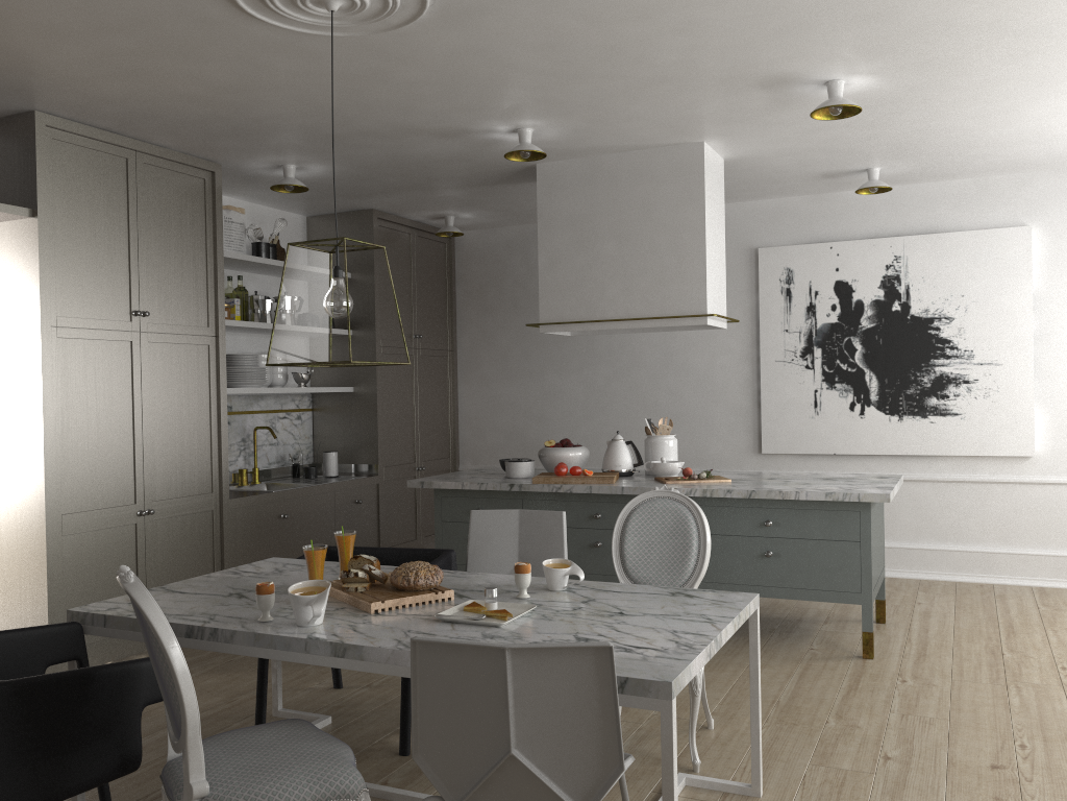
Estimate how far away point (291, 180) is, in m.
4.755
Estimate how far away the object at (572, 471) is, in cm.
460.2
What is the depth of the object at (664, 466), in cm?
471.0
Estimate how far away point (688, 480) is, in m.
4.507
